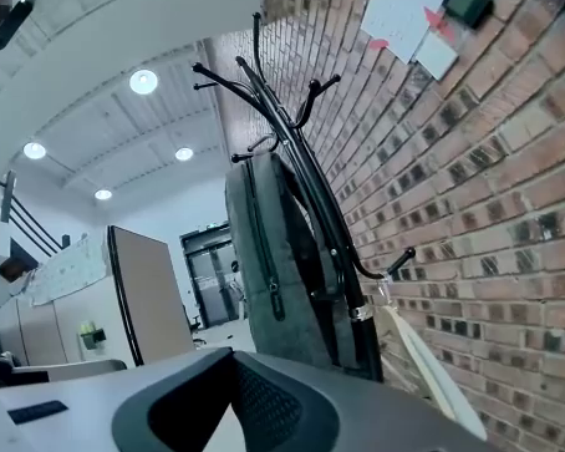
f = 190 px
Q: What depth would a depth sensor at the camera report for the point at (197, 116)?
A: approx. 461 cm
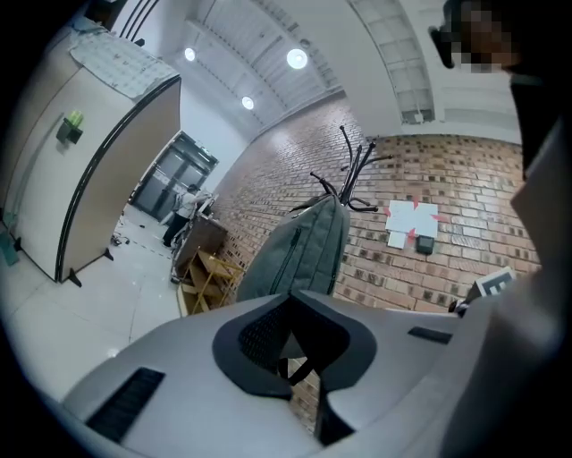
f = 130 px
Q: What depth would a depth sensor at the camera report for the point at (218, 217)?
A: approx. 265 cm
